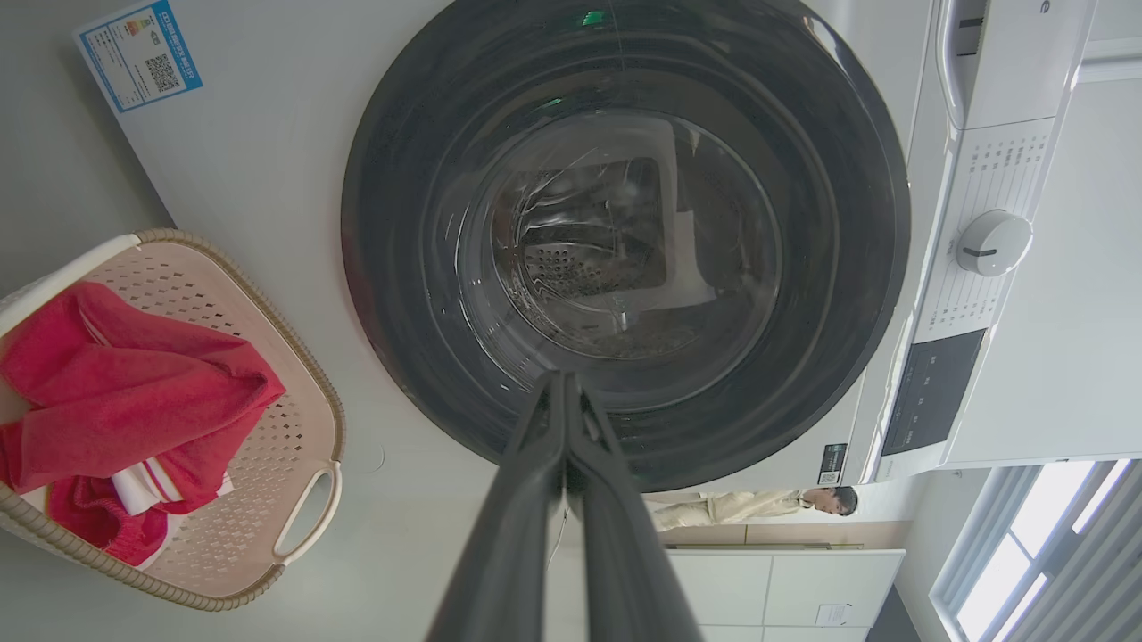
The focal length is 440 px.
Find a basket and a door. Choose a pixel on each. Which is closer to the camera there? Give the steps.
Basket: at (309, 391), depth ≈ 43.4 cm
Door: at (402, 267), depth ≈ 37.2 cm
Depths: 37.2 < 43.4
Answer: door
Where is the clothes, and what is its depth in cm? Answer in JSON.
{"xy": [125, 382], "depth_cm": 29.6}
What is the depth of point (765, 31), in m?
0.278
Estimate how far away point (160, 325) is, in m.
0.342
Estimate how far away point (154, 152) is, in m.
0.344
